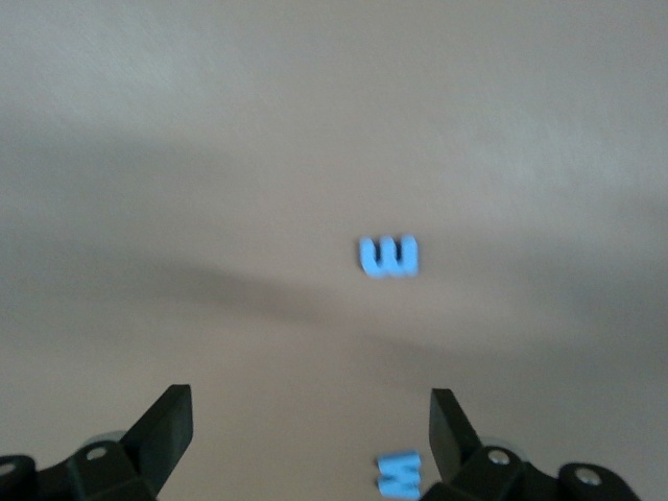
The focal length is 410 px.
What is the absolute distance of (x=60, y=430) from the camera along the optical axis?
0.305 metres

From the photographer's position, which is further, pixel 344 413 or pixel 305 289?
pixel 344 413

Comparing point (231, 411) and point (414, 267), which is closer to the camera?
point (414, 267)

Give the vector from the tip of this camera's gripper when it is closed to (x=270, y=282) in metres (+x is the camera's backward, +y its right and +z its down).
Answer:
(-0.115, -0.035, -0.043)

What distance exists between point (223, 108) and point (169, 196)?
6.8 centimetres

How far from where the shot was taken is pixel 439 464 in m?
0.134

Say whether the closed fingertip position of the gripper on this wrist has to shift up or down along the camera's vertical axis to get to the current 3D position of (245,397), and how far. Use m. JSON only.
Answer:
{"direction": "down", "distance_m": 0.043}

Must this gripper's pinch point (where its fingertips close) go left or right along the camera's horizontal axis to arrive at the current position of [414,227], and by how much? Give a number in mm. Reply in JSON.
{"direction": "right", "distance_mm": 62}

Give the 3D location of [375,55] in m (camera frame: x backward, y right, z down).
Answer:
(-0.246, 0.023, -0.122)

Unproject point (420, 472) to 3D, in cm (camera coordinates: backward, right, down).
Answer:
(-31.6, 6.5, 17.1)

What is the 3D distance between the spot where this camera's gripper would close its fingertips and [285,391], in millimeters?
143

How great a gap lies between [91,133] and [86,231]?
6.4 centimetres

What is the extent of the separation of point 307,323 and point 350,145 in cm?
12.5

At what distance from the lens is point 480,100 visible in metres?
0.253

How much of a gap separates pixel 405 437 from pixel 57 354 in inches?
10.39

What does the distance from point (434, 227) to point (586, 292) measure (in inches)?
4.70

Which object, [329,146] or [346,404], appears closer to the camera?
[329,146]

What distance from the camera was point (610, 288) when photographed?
0.925 ft

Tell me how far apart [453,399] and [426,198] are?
15.5cm

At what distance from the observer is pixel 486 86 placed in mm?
251

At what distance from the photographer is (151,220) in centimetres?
26.8

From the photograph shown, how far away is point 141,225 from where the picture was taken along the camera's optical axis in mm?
269

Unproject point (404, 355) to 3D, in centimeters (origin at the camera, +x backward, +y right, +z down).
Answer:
(-29.2, 4.9, 7.3)

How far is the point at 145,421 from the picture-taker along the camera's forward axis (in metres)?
0.121

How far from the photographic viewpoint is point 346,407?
30.2cm
